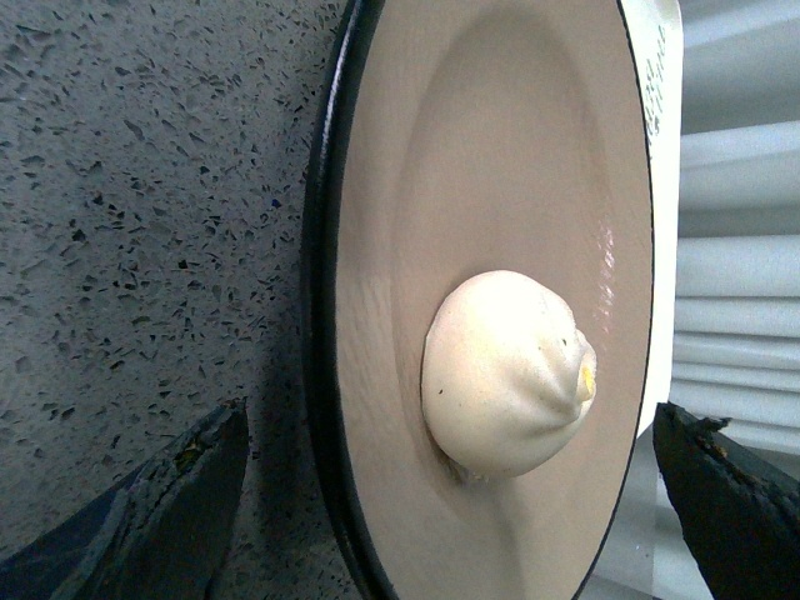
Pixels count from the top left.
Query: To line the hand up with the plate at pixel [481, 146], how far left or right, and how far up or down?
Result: 1.9 centimetres to the right, 3.3 centimetres up
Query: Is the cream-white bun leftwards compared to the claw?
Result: No
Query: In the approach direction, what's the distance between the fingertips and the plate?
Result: About 9.3 centimetres
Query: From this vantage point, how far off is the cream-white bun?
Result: About 12.3 centimetres
